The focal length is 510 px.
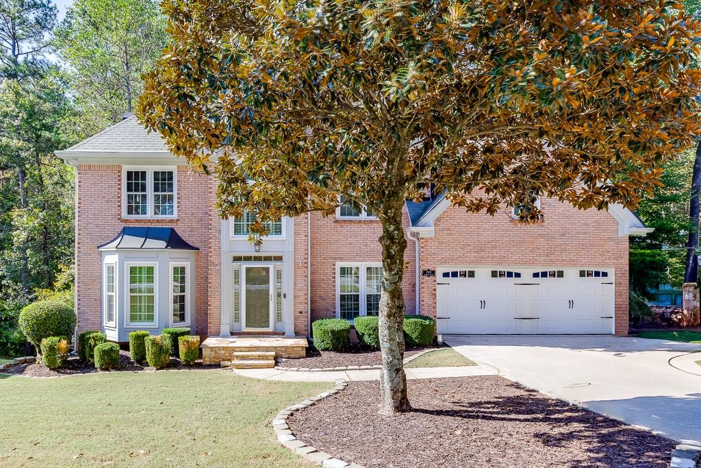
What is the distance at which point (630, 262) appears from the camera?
1972 centimetres

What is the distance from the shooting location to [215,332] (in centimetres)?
1446

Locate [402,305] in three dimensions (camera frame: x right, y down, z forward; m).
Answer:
(0.78, 1.08, 7.73)

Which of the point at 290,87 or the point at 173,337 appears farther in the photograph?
the point at 173,337

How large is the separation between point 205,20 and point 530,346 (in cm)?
1123

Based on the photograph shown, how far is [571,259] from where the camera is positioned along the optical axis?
1573 centimetres

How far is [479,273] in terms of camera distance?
15.9 m

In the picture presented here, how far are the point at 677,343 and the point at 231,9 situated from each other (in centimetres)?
1472

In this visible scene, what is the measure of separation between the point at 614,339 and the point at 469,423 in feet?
33.0

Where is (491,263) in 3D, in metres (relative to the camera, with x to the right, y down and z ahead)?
(4.31, 0.90, 15.68)

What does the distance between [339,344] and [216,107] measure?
8.67 m

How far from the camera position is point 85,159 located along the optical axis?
15.2m

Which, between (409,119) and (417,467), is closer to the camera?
(417,467)

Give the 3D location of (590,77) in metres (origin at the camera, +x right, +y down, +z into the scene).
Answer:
(2.54, -1.66, 5.46)

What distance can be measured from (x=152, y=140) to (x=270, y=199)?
846 centimetres

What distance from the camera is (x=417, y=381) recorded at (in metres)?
10.1

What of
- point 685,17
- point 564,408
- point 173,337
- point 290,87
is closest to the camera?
point 685,17

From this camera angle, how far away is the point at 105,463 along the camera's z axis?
19.8 feet

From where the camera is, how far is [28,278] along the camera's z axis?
19.6 metres

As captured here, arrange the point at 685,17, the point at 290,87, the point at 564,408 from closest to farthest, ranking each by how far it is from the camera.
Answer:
the point at 685,17 → the point at 290,87 → the point at 564,408

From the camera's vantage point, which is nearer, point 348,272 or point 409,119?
point 409,119

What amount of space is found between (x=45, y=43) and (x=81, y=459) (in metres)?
28.3

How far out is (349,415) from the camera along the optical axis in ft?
25.2
